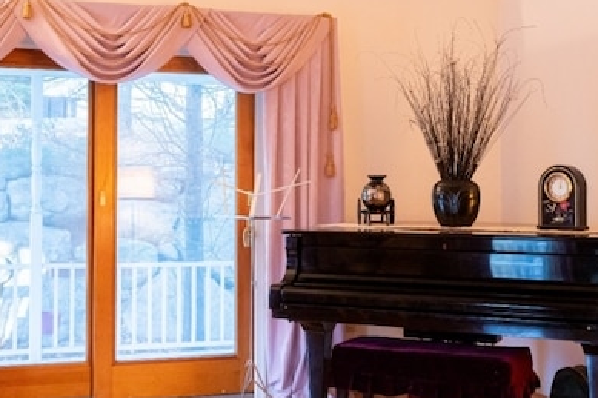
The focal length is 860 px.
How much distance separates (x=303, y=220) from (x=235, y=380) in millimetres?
980

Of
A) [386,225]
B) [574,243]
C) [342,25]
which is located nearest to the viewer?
[574,243]

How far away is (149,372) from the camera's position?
4.63 meters

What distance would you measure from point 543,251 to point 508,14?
2.25 metres

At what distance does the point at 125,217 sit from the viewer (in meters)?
4.61

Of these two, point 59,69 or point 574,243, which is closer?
point 574,243

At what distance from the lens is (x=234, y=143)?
15.7ft

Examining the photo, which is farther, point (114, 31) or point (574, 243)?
point (114, 31)

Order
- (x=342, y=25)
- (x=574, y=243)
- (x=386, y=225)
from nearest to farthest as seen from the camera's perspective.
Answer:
1. (x=574, y=243)
2. (x=386, y=225)
3. (x=342, y=25)

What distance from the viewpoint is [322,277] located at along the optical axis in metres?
3.81

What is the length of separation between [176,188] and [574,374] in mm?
2232

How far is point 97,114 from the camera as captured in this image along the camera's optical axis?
4502 mm

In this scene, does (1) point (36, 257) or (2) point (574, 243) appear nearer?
(2) point (574, 243)

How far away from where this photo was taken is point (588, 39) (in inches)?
181

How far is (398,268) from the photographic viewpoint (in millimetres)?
3675

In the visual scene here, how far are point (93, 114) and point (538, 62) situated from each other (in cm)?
252

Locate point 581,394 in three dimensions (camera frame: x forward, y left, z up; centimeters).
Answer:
(405, -130, -90)

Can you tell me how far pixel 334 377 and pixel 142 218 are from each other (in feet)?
5.13

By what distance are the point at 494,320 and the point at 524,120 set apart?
2.00 meters

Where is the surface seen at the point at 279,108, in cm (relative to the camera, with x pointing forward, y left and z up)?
(459, 11, 49)

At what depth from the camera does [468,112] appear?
13.9ft

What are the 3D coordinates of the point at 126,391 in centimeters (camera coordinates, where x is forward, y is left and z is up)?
(458, 92, -102)

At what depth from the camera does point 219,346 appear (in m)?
4.83
